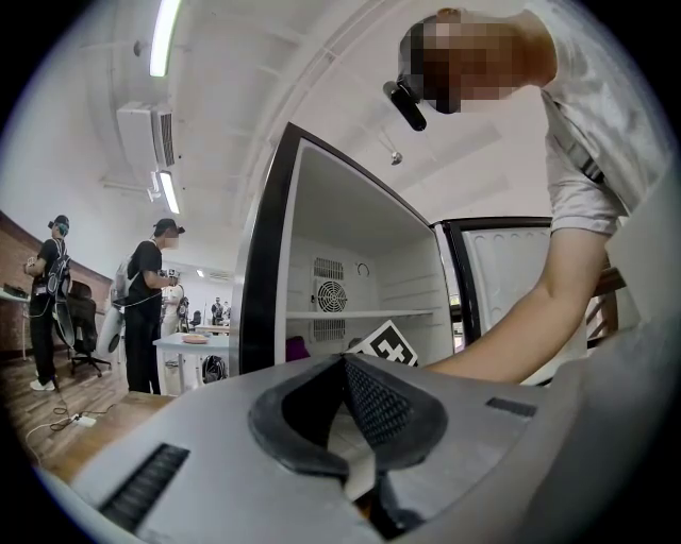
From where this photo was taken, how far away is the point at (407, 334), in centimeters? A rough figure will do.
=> 39
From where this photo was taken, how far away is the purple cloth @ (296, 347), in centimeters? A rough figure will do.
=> 27
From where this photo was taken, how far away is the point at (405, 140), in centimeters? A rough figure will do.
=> 211
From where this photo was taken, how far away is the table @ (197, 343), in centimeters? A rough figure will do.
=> 114
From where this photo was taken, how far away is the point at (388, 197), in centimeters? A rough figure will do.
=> 27
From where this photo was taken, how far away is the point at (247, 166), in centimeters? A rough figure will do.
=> 239
